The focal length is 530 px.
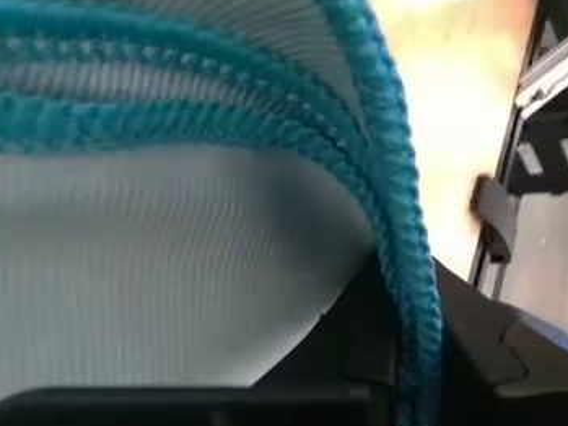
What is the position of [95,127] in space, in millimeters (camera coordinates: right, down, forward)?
(-32, -15, 95)

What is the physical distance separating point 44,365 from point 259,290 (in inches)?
1.67

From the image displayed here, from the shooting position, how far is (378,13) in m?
0.23

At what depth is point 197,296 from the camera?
0.377 ft

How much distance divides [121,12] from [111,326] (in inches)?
2.34

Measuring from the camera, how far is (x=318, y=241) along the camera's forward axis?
0.356 ft

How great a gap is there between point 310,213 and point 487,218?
0.20 meters

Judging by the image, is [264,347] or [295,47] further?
[264,347]

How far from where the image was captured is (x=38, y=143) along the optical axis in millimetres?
94

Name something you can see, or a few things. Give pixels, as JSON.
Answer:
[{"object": "turquoise hem", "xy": [375, 200]}]

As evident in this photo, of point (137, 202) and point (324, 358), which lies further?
point (137, 202)

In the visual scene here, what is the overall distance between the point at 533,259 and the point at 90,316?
2712 millimetres

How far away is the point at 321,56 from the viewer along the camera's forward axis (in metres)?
0.09

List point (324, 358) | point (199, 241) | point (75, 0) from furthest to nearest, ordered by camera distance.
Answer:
point (199, 241), point (75, 0), point (324, 358)

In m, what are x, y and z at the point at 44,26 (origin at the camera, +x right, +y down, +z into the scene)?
(-0.037, -0.029, 0.086)

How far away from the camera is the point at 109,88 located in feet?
0.31

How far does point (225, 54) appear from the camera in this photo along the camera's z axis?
0.09 meters

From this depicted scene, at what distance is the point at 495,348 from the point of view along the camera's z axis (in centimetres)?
6.4
